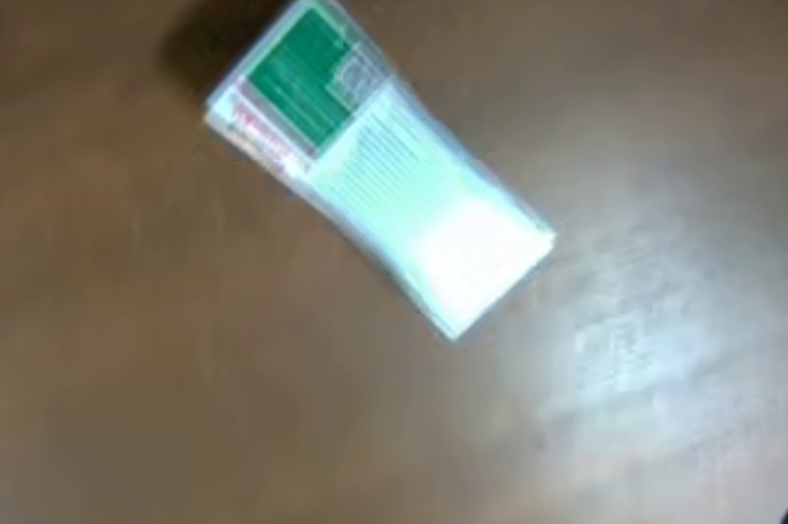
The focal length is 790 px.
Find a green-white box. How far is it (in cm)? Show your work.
Location: (380, 160)
Opposite edges: (256, 43), (497, 301)
Apparent size = sqrt((497 - 256)**2 + (301 - 43)**2) = 353 px
Real size ~ 12.2 cm
Distance = focal length * real size / apparent size = 790 * 12.2 / 353 = 27.3 cm
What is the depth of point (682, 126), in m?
0.299
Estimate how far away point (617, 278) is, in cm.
31.8
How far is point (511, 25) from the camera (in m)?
0.277
